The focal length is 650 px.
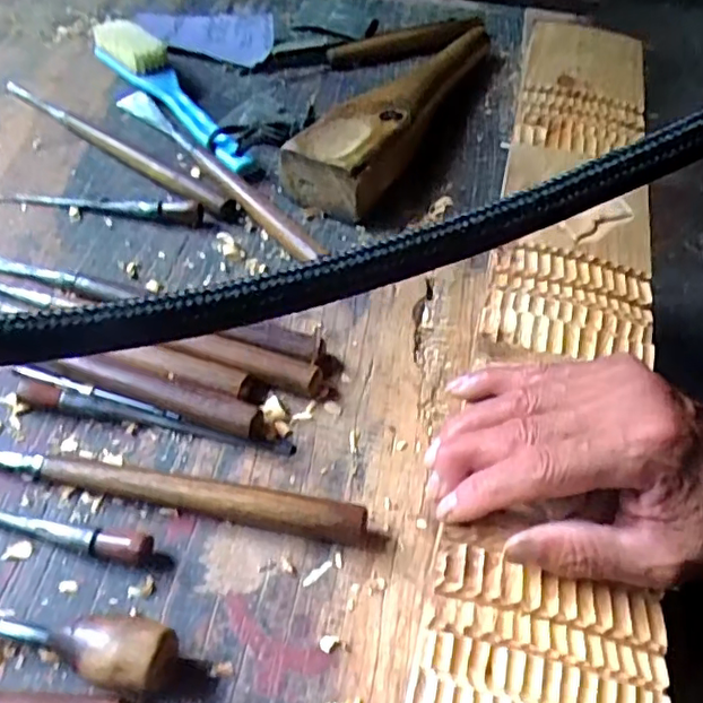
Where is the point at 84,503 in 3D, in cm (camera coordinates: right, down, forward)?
(-13.4, 7.6, 32.7)

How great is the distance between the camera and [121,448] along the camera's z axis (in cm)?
34.8

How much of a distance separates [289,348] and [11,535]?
16.8 cm

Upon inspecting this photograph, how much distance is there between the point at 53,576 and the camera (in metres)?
0.304

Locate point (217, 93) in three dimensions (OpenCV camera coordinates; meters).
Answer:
(-0.117, -0.225, 0.567)

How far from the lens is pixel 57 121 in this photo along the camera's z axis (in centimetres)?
52.3

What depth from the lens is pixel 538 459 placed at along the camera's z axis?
27.1 centimetres

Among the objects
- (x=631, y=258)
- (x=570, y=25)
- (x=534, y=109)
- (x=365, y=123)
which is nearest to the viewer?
(x=631, y=258)

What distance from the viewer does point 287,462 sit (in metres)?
0.343

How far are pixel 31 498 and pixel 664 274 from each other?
1.084 meters

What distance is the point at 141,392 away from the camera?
35.3cm

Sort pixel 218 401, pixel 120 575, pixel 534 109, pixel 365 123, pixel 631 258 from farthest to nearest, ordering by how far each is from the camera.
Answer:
pixel 534 109
pixel 365 123
pixel 631 258
pixel 218 401
pixel 120 575

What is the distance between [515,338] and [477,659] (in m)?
0.176

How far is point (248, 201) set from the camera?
1.509 ft

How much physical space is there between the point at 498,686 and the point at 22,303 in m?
0.335

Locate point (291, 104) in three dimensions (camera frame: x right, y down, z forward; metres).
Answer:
(-0.052, -0.214, 0.565)

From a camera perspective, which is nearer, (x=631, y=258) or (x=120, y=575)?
(x=120, y=575)

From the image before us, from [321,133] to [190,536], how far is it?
0.942ft

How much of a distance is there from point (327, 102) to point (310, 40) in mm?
98

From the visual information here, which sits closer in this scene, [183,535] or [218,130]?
[183,535]

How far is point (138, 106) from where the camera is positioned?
54.3cm

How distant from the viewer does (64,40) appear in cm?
61.5

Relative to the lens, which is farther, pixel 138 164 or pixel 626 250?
pixel 138 164
